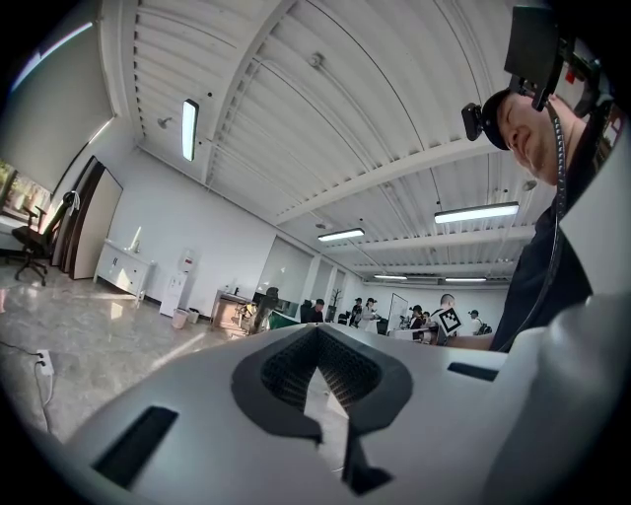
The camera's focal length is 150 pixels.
Query: I'd like to know the distance between point (413, 159) and point (449, 264). Answer in m.
Result: about 3.85 metres
Query: How far is point (204, 240) from me, looking through this camera, in m?
Result: about 2.92 metres
Query: Is the camera more than 5.8 metres away from point (184, 246)? Yes or no?
Result: no
Query: I'd like to know the distance between point (184, 246) and point (285, 215). Answer in m.
Result: about 2.40 metres
Query: Which of point (189, 341) and point (413, 159) is at the front, depth-wise?
Result: point (413, 159)
Query: Please verify whether the lens is less than 7 metres from point (449, 264). Yes or no?
Result: yes
Query: Point (245, 301) is how far from the camera, in m?
Result: about 2.91 metres
Query: Compute the depth of point (285, 215) in camera coordinates. Answer in m.
Result: about 3.46 metres
